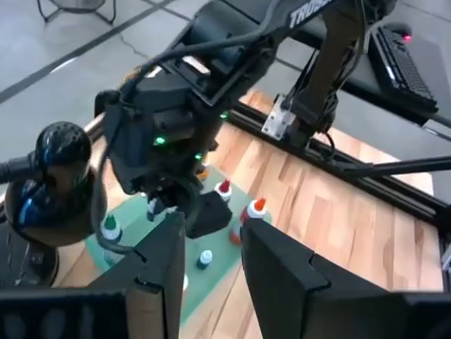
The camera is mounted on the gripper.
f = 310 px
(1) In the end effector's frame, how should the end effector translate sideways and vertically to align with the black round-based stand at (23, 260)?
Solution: 23.7 cm to the left, 19.8 cm down
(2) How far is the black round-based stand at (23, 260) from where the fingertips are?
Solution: around 39.9 cm
